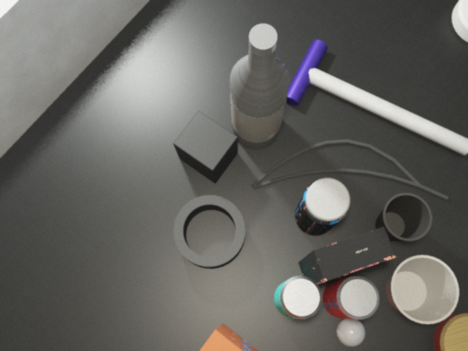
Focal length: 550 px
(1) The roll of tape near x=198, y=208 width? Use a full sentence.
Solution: To fit around the roll of tape near x=198, y=208, the fingers should spread 102 millimetres.
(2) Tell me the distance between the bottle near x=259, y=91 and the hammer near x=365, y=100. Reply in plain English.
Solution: Straight-line distance, the bottle near x=259, y=91 to the hammer near x=365, y=100: 264 millimetres.
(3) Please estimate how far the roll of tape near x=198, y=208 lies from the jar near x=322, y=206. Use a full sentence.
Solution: The actual distance between the roll of tape near x=198, y=208 and the jar near x=322, y=206 is close to 198 millimetres.
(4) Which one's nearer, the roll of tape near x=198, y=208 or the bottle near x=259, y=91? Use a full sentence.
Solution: Of the bottle near x=259, y=91 and the roll of tape near x=198, y=208, the one nearer the lens is the bottle.
